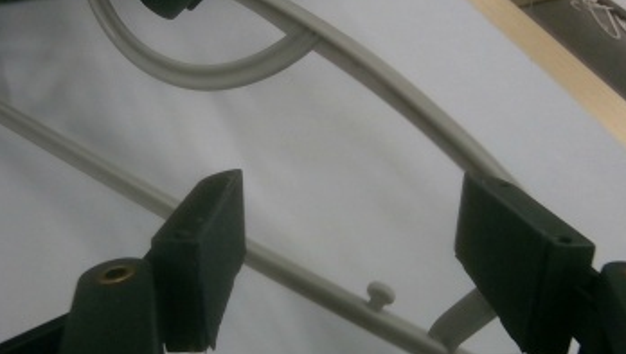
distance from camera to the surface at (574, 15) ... 1814 mm
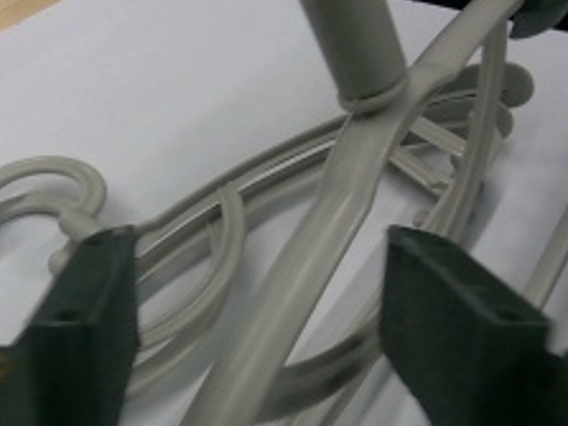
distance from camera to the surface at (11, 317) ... 220 mm
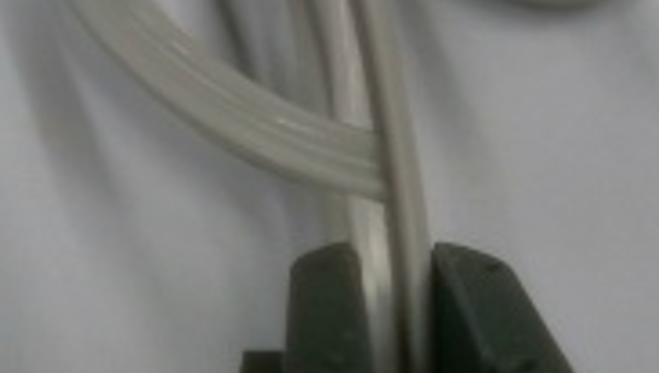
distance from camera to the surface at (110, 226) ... 142 mm
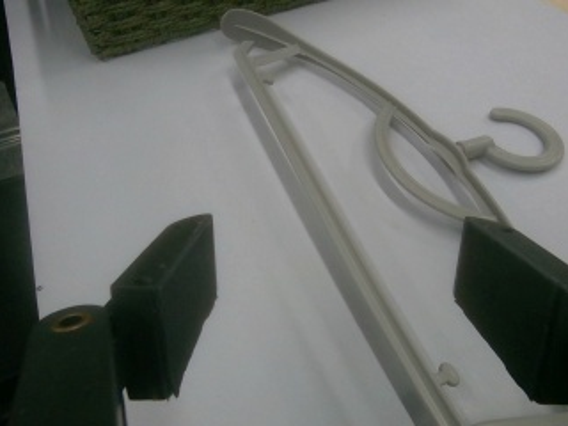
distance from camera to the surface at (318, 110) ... 294 mm
